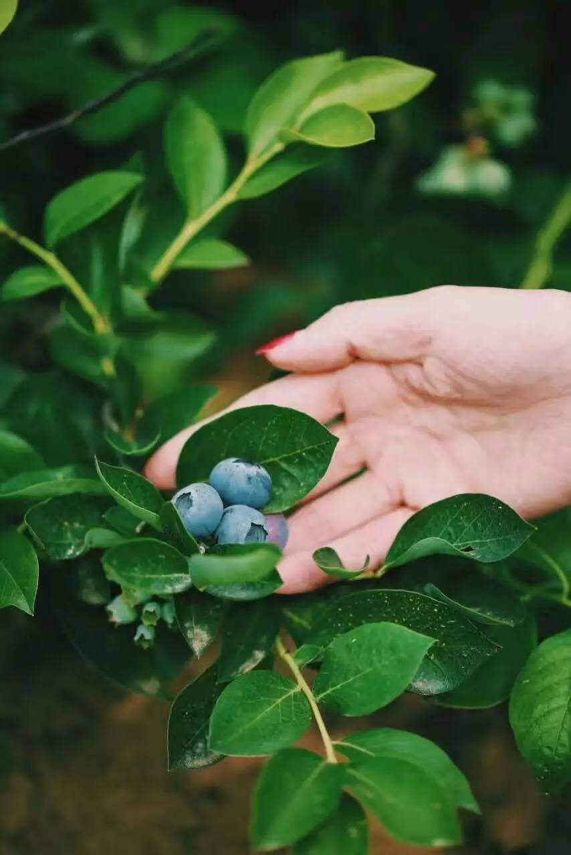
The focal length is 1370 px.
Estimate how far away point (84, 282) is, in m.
0.446
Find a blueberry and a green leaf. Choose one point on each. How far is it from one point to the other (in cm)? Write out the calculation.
Blueberry: pixel (241, 482), depth ≈ 38.5 cm
Green leaf: pixel (418, 618), depth ≈ 37.6 cm
Difference in the image plane ≈ 6.1 cm
Depth difference = 38.5 − 37.6 = 0.9 cm
Straight-line distance = √(difference in the image plane² + depth difference²) = √(6.1² + 0.9²) = 6.2 cm
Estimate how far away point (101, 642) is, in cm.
42.3
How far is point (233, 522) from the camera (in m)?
0.378
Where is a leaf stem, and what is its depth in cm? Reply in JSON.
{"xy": [210, 213], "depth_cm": 44.8}
